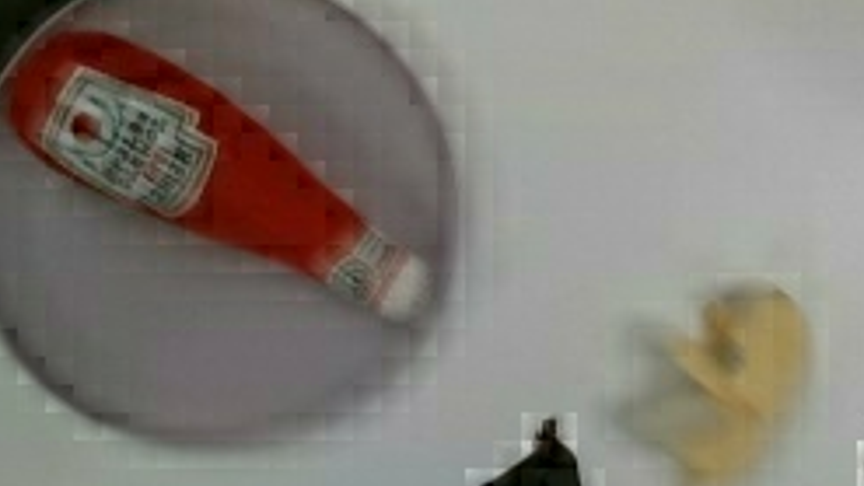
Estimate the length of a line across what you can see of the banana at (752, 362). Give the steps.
Real size ≈ 9.7 cm
Endpoints: (668, 447), (799, 316)
Apparent size = √((799 − 668)² + (447 − 316)²) = 185 px
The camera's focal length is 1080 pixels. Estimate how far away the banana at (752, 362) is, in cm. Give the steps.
Distance from the camera = focal length × real size / apparent size = 1080 × 9.7 / 185 = 56.6 cm
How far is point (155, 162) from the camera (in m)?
0.52
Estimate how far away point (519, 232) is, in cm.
56.3
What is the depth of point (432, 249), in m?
0.56
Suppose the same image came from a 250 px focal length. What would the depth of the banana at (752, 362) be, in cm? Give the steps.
Distance from the camera = focal length × real size / apparent size = 250 × 9.7 / 185 = 13.1 cm
